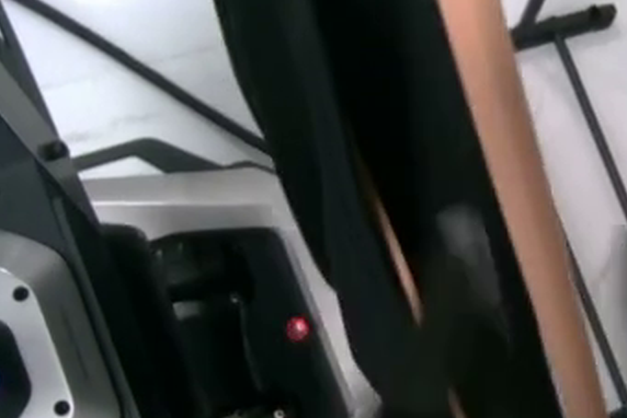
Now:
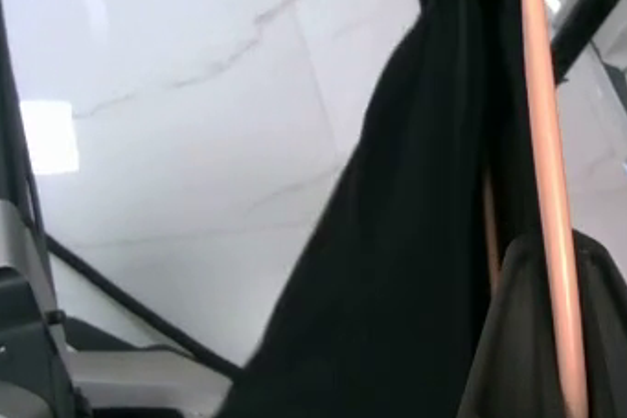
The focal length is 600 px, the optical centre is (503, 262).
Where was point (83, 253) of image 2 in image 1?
[160, 65]
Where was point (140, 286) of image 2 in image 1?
[222, 97]
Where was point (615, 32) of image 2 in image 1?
out of view
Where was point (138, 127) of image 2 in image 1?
out of view
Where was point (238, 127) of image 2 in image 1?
out of view
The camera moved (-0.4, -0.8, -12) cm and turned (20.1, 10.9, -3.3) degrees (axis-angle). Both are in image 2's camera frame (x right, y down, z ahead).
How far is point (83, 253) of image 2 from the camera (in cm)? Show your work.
Match in image 1: (160, 65)
Lens distortion: too large to triangulate
Estimated depth ≈ 102.8 cm
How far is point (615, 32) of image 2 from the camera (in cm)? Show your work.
Match in image 1: out of view, so can't triangulate
Estimated depth ≈ 180.0 cm
